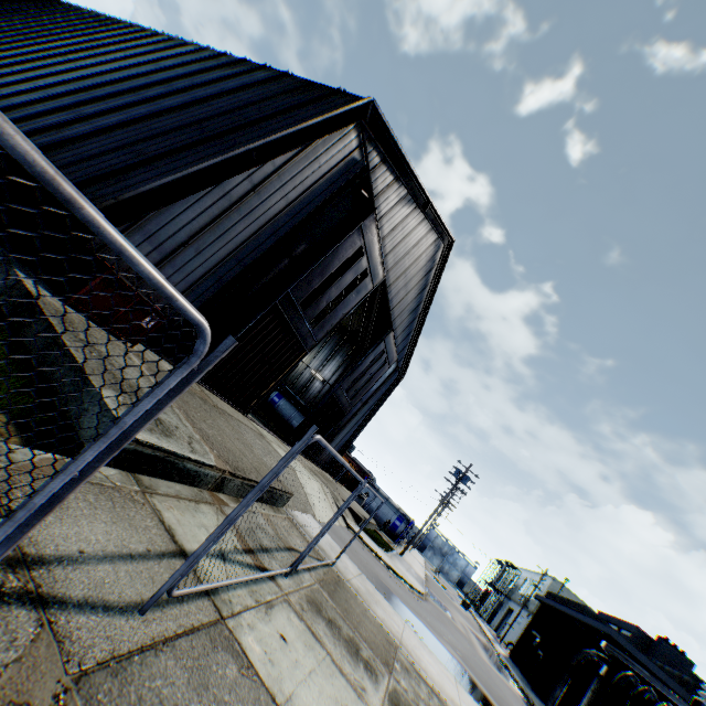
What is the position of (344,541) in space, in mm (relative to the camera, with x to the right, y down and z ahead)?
(-362, 8234, 15453)

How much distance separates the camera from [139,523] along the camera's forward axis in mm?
4211

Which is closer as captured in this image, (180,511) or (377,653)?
(180,511)

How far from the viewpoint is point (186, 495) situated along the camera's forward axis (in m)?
5.89

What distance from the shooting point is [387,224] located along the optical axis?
17.4 m

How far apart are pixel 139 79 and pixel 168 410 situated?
14475mm

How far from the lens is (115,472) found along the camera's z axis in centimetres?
471

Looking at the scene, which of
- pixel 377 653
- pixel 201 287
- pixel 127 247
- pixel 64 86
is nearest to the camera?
pixel 127 247

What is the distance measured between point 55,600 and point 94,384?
128 inches

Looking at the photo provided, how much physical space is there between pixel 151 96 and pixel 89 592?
15235mm

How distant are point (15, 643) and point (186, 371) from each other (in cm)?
208

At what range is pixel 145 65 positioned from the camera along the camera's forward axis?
1504 centimetres

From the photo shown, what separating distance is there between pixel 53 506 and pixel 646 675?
7141 mm

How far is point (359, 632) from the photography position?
704 cm

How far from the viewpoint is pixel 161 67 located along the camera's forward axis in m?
14.8

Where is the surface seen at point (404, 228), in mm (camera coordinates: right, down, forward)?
(2725, -6592, 18750)

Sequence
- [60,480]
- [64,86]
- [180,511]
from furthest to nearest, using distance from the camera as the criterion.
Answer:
[64,86] → [180,511] → [60,480]

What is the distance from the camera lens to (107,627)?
9.07ft

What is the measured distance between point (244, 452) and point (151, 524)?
5353mm

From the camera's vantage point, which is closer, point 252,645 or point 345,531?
point 252,645

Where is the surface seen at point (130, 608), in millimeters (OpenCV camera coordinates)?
(-1947, 2237, 3092)

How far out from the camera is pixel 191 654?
321 centimetres
